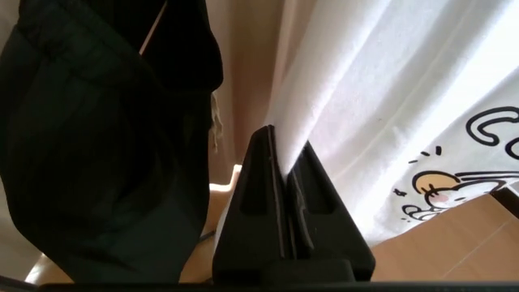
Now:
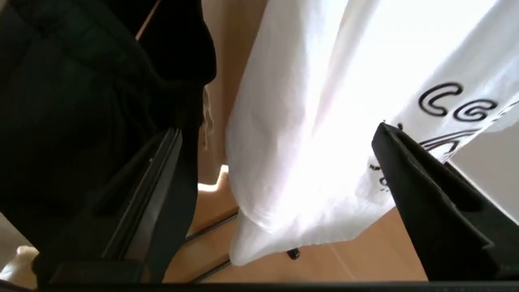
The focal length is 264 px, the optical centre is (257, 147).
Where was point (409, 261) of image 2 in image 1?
[426, 260]
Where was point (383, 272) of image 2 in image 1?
[400, 271]
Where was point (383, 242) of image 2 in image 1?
[400, 240]
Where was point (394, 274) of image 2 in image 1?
[411, 273]
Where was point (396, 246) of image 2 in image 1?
[412, 244]
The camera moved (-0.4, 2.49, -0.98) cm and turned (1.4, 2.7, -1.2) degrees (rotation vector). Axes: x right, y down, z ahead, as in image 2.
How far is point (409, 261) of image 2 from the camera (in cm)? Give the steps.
Same point in image 1: (426, 260)
Lens distortion: small
With the camera's turn undone = (426, 260) rotated by (-1.4, -2.7, 1.2) degrees = (408, 268)
Disparity in y = 268 - 261 = 7 px, too small to triangulate
Depth by eye ≈ 117.1 cm
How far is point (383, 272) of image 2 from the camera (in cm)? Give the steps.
Same point in image 1: (400, 271)
Lens distortion: small
With the camera's turn undone = (400, 271) rotated by (-1.4, -2.7, 1.2) degrees = (383, 279)
Disparity in y = 279 - 272 = 7 px, too small to triangulate
Depth by eye ≈ 113.0 cm
